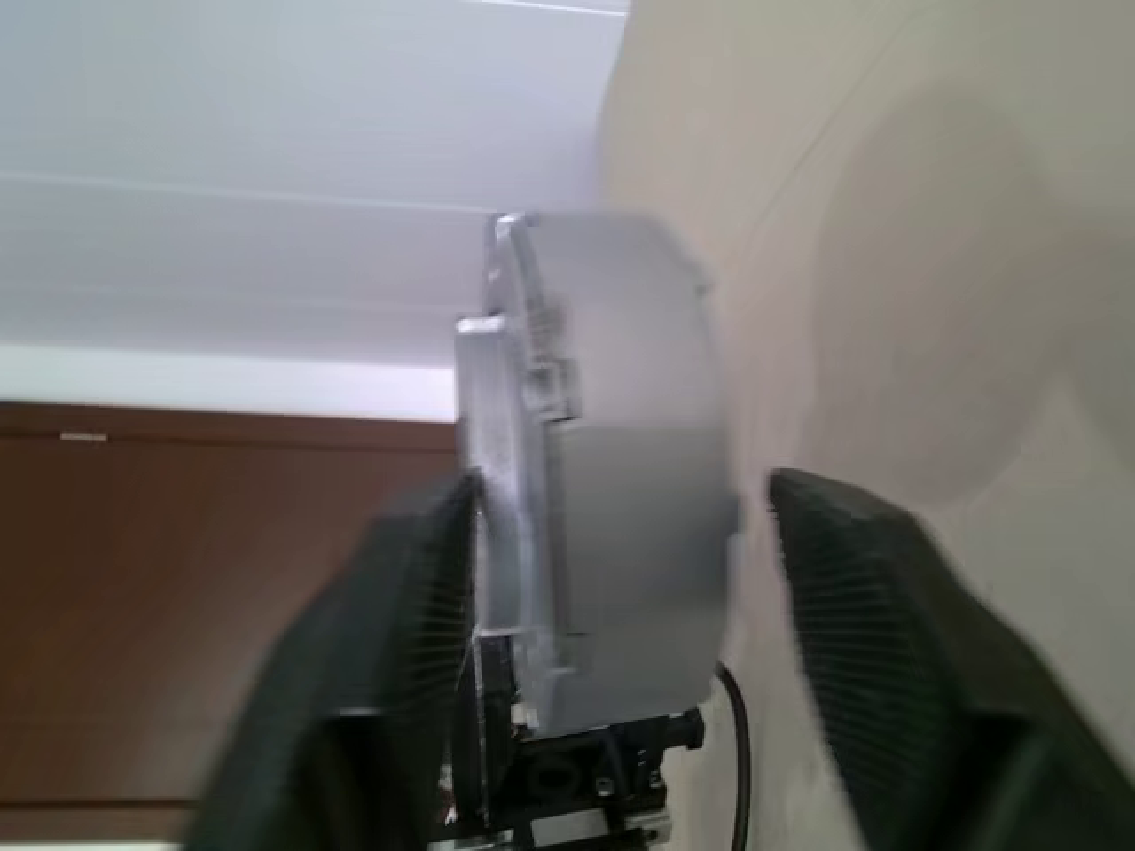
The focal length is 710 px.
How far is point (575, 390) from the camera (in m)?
0.092
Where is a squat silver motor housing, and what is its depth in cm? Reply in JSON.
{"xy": [589, 373], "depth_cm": 9.3}
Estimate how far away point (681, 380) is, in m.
0.097
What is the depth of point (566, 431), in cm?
9.0
